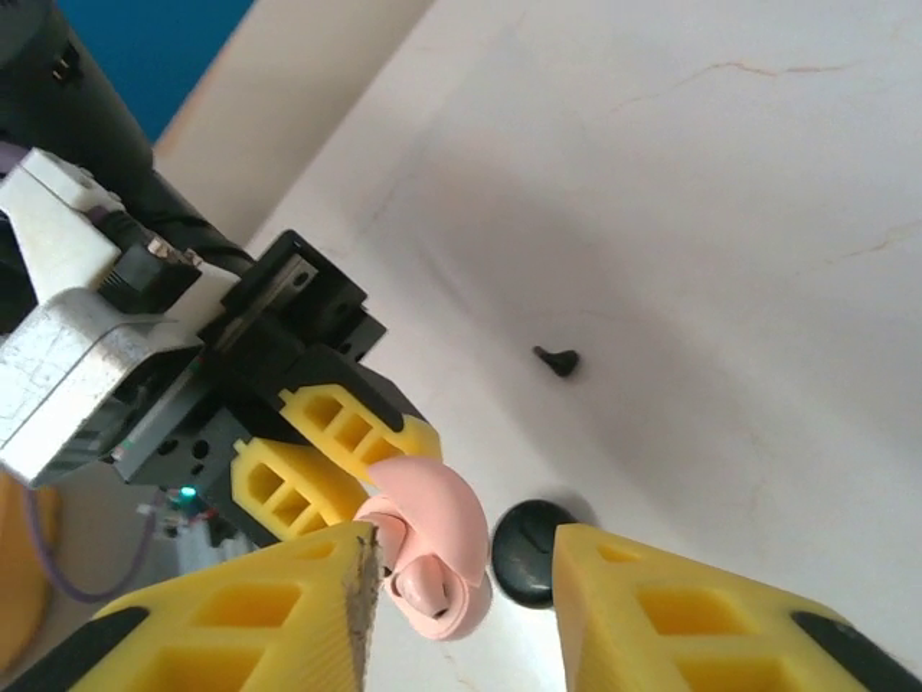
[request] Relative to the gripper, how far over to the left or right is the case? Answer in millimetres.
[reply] left: 8 mm
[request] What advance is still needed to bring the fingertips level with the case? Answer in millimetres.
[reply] 40 mm
